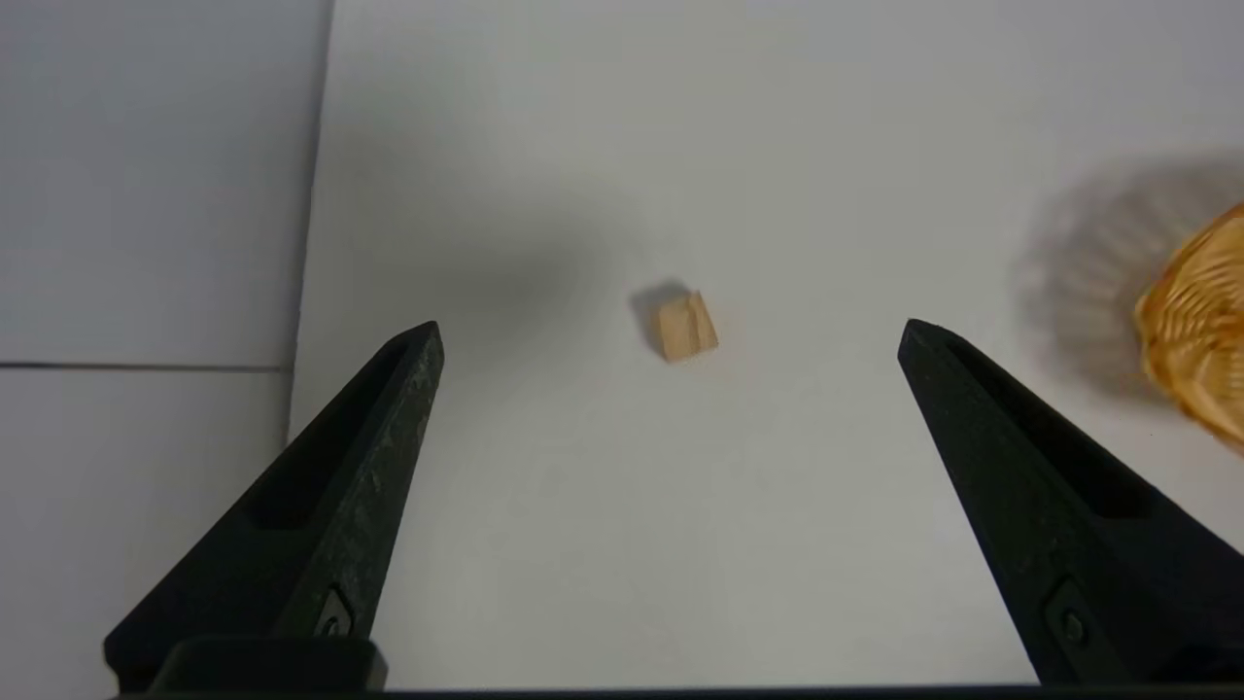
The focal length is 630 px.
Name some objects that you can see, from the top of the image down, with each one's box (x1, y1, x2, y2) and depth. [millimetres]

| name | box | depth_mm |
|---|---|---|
| yellow wicker basket | [1135, 204, 1244, 452] | 248 |
| small wooden block | [654, 292, 718, 363] | 284 |

